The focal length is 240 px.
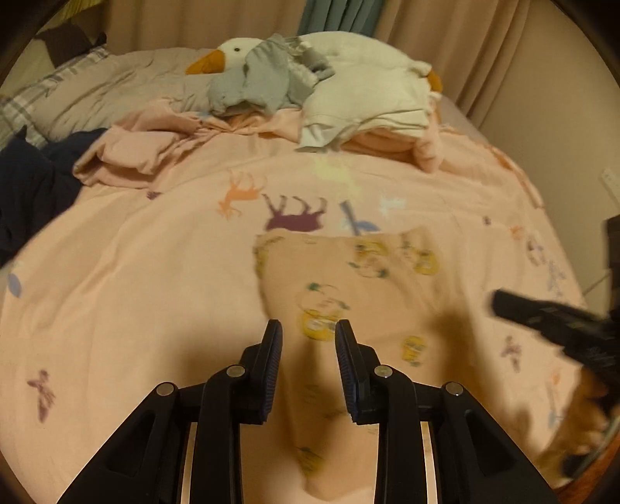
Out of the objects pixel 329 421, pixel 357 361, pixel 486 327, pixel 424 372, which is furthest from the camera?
pixel 486 327

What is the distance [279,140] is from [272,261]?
286 mm

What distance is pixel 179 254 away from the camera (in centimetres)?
22.4

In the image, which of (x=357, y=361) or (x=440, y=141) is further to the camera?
(x=440, y=141)

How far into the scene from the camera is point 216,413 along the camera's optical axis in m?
0.057

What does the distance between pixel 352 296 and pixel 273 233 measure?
9.9 centimetres

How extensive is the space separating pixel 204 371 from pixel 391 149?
467 millimetres

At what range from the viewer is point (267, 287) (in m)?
0.208

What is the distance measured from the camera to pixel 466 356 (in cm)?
21.6

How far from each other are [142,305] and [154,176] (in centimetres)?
19.4

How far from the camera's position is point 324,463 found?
0.451ft

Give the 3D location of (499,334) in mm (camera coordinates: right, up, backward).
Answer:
(265, -96, -246)

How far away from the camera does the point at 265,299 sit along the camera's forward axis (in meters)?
0.210

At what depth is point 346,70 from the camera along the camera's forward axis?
1.232 feet

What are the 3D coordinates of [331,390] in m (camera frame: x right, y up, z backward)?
(0.017, -0.093, -0.160)

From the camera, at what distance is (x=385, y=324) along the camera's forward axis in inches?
8.09

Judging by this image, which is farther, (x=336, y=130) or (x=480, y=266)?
(x=336, y=130)
